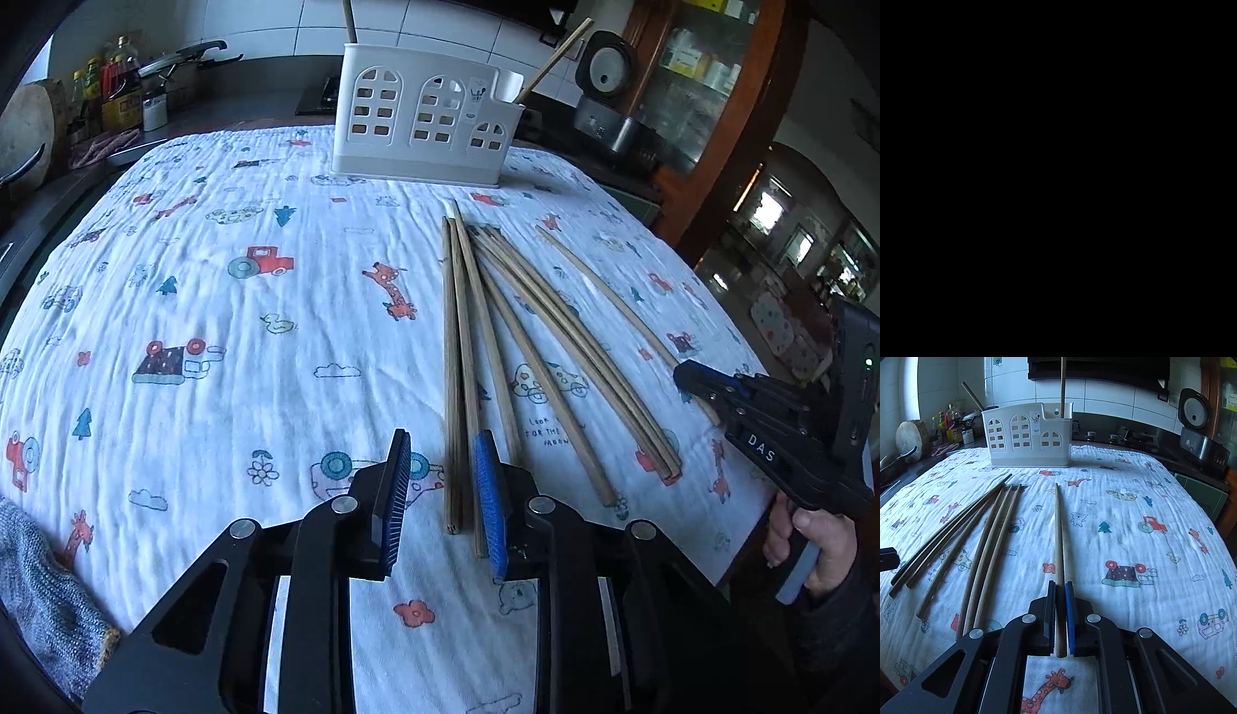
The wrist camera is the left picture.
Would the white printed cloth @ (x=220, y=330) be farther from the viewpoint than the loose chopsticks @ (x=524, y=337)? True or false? False.
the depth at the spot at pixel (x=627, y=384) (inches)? 7.5 inches.
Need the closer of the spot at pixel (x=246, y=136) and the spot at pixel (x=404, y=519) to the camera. The spot at pixel (x=404, y=519).
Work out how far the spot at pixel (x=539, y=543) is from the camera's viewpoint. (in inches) 2.5 inches.
